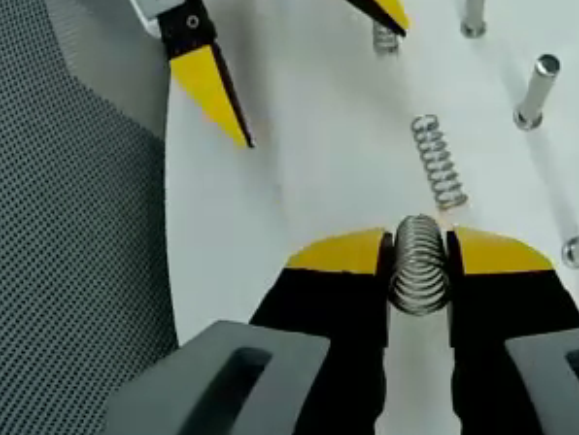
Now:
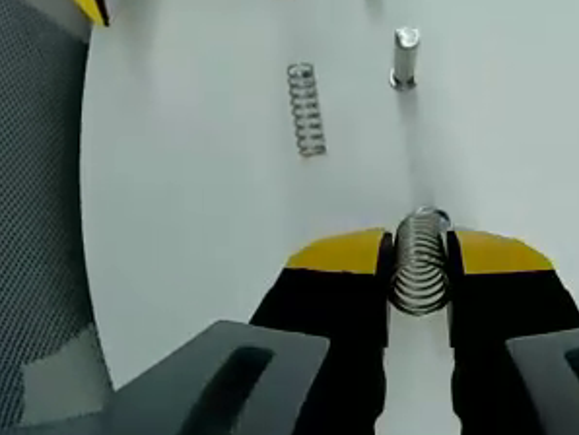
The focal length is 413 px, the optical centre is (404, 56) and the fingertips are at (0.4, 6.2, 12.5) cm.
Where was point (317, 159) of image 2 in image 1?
[456, 210]
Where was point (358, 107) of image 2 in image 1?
[488, 151]
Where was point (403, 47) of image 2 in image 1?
[541, 76]
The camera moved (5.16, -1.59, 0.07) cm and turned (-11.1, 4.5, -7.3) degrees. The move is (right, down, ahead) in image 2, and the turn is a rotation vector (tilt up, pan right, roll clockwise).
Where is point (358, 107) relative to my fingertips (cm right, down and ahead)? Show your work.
Match in image 1: (488, 151)
Lens distortion: small
Without the rotation = (488, 151) rotated by (11.1, -4.5, 7.3) degrees = (446, 76)
Shift in x = 446 - 358 = 88 px
Pixels from centre = 446 - 404 = 42 px
Depth = (focal length · move right - pixels from centre · move ahead) / shift = (413 · 5.16 - 42 · 0.07) / 88 = (2131.08 - 2.94) / 88 = 2128.14 / 88 = 24.2 cm
Right of the camera = (x - centre x) · depth / focal length = (358 - 404) · 24.2 / 413 = -2.7 cm
Down from the camera = (y - centre y) · depth / focal length = (107 - 56) · 24.2 / 413 = 3.0 cm
From the fingertips = (right, down, depth) - fingertips = (-2.7, 3.0, 24.2) - (0.4, 6.2, 12.5) = (-3.1, -3.2, 11.7) cm
If I closed now, would that point be between the fingertips? no
